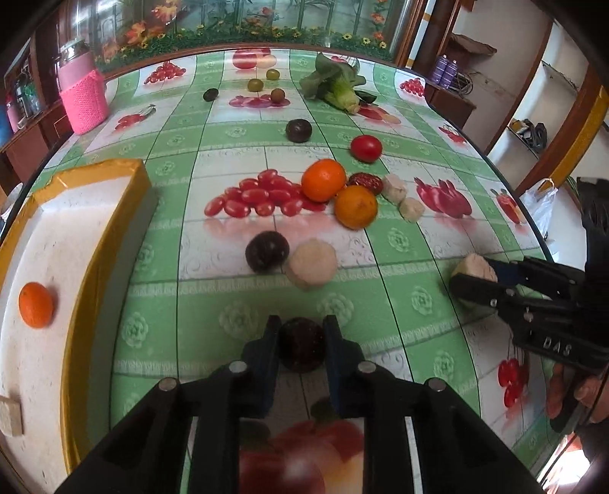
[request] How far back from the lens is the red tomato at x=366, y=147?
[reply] 20 cm
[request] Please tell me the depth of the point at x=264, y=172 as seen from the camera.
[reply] 19 cm
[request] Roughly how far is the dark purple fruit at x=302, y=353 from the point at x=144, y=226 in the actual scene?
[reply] 14 cm
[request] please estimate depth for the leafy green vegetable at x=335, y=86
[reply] 27 cm
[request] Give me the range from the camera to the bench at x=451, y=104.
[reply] 96 cm
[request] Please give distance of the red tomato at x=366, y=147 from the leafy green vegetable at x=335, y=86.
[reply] 16 cm
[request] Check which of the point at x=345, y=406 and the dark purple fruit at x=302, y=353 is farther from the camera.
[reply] the dark purple fruit at x=302, y=353
